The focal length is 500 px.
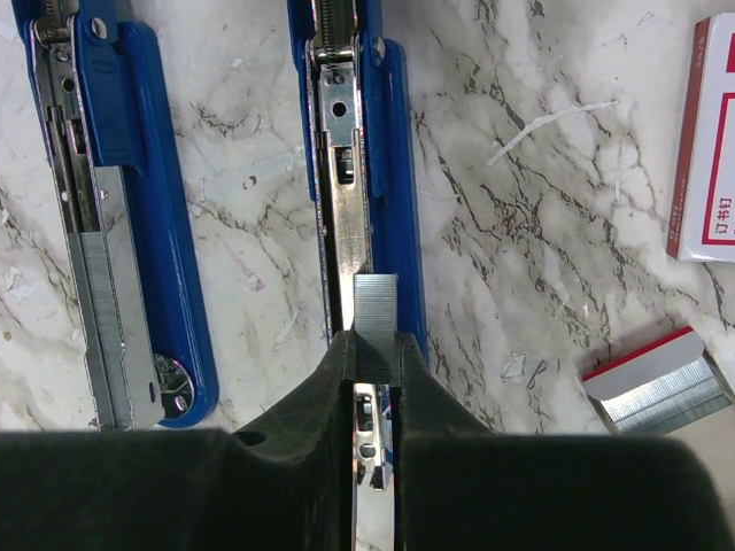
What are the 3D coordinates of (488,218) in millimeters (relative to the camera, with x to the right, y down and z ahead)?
(41, -19, 165)

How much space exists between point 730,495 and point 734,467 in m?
0.011

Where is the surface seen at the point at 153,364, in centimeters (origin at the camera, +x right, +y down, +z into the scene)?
(-7.7, 3.2, 18.6)

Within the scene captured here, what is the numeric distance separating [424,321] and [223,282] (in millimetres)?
79

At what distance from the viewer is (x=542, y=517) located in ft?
0.098

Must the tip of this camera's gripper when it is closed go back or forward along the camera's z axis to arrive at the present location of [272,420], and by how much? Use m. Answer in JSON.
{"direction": "back", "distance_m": 0.066}

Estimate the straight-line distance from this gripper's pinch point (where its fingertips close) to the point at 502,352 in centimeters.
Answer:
5.1

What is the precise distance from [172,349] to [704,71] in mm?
199

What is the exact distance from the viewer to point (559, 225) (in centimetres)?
16.0

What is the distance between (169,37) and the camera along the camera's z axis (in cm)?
17.6

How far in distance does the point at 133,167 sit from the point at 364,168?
8.6cm

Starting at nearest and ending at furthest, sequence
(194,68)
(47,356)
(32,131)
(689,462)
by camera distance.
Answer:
(689,462) < (194,68) < (32,131) < (47,356)

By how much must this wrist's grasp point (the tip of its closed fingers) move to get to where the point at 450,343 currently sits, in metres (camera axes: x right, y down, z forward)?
(0.025, 0.005, 0.029)

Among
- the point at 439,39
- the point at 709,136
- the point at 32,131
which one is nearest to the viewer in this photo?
the point at 709,136

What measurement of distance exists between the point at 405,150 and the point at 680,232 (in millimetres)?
87

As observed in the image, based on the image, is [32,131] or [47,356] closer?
[32,131]

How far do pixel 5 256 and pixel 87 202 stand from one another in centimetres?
8.3

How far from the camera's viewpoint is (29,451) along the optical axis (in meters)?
0.035

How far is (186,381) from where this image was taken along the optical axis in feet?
0.653

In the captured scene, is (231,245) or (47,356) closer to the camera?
(231,245)

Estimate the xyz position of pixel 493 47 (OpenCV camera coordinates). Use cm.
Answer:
(3.9, -7.1, 15.2)

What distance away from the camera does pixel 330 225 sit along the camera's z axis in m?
0.151

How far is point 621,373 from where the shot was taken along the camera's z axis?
15.5cm

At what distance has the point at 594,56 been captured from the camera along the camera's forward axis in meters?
0.145

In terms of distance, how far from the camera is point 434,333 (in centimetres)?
17.9

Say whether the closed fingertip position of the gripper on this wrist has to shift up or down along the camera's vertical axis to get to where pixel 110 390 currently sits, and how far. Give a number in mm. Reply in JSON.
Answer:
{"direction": "down", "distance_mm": 20}

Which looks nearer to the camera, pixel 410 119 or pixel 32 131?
pixel 410 119
